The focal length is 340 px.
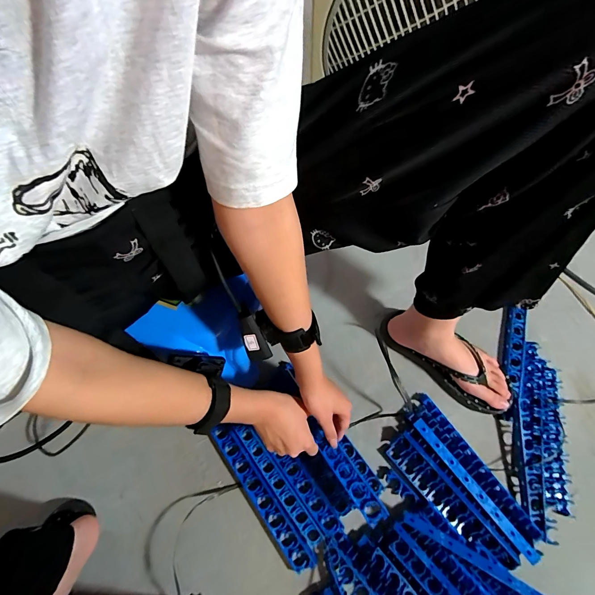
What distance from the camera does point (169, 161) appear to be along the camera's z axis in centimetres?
23.1

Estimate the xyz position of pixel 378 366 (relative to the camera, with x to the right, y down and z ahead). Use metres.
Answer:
(0.149, 0.127, 0.618)

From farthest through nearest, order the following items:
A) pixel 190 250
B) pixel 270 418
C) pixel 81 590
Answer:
pixel 81 590 → pixel 270 418 → pixel 190 250

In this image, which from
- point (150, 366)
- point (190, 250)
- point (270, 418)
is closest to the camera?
point (150, 366)

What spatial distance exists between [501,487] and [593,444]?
0.191m

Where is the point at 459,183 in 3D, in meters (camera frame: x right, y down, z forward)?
(0.133, -0.093, 0.275)

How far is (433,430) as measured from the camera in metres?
0.565

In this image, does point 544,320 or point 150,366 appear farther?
point 544,320

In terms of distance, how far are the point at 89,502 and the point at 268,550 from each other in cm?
29.7

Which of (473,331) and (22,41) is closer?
(22,41)

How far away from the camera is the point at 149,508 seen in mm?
550

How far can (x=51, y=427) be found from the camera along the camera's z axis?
1.942ft

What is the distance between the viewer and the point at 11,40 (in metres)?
0.153

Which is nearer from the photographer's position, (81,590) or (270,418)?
(270,418)

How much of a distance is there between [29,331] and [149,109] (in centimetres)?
15.9

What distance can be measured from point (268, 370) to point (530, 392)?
0.466m

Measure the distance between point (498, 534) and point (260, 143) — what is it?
0.626 metres

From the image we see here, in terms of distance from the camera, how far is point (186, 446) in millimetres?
580

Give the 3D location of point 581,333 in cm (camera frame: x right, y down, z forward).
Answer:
(54.6, 6.8, 64.7)

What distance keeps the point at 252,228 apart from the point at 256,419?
255 mm

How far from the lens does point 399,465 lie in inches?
22.31

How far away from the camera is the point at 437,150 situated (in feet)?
0.865

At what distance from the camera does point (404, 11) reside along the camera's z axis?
47.2 cm
